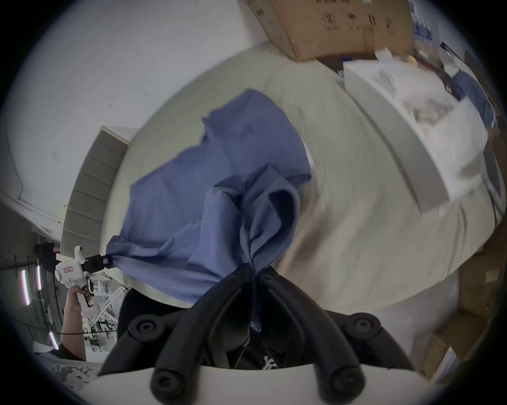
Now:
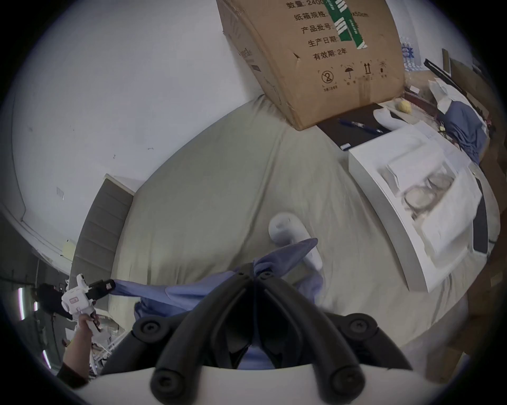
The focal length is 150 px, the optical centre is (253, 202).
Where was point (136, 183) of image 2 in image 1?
[131, 132]
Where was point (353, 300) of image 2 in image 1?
[353, 209]
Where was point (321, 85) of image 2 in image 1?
[322, 23]
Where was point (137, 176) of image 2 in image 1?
[132, 124]
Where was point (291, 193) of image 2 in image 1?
[283, 104]
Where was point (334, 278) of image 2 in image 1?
[329, 180]
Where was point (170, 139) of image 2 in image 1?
[167, 83]
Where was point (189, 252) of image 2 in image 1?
[172, 171]
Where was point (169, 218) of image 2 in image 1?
[159, 148]
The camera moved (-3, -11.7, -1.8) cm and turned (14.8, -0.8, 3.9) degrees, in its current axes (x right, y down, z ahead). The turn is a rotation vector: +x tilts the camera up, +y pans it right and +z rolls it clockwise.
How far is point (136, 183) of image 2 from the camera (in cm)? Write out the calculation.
Same point in image 1: (131, 132)
Lens distortion: too large to triangulate
Depth ≈ 118.1 cm
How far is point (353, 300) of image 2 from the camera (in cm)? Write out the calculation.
Same point in image 1: (353, 209)
Lens distortion: too large to triangulate
Depth ≈ 17.3 cm
